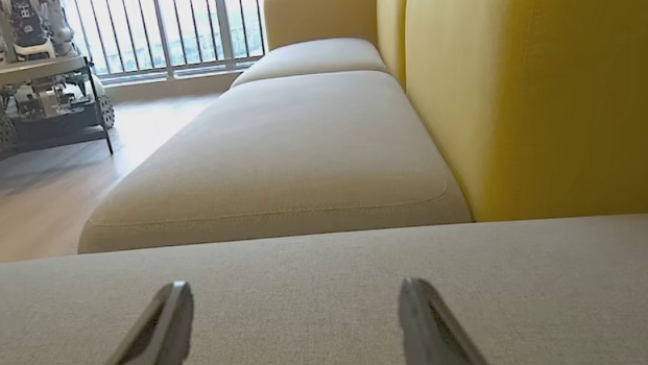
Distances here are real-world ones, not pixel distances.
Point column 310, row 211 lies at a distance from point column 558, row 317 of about 39.9 cm.
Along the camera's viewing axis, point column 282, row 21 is 297.7 cm out.
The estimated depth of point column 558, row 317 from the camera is 34.0 cm.
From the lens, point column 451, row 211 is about 70.9 cm away.
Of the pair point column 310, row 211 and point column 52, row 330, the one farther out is point column 310, row 211.
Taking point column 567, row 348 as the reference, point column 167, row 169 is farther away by 53.1 cm.
